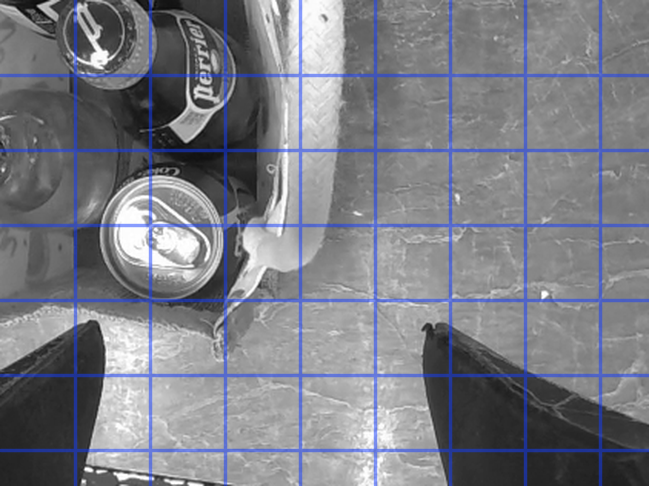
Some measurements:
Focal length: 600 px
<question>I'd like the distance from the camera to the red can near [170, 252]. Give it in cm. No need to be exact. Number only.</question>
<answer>25</answer>
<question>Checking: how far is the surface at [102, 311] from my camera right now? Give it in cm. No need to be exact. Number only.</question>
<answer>22</answer>
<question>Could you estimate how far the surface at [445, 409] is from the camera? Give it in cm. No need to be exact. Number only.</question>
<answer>13</answer>
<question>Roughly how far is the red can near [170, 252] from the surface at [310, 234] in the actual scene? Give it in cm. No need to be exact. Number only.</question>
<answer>13</answer>
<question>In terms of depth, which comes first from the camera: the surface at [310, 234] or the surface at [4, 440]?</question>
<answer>surface at [4, 440]</answer>
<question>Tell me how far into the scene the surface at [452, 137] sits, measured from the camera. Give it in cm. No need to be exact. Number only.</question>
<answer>36</answer>
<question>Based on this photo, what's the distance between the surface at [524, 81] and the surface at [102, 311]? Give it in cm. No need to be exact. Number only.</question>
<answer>27</answer>
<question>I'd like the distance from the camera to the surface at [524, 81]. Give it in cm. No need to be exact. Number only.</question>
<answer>36</answer>
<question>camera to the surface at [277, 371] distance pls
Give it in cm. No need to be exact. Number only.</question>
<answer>38</answer>
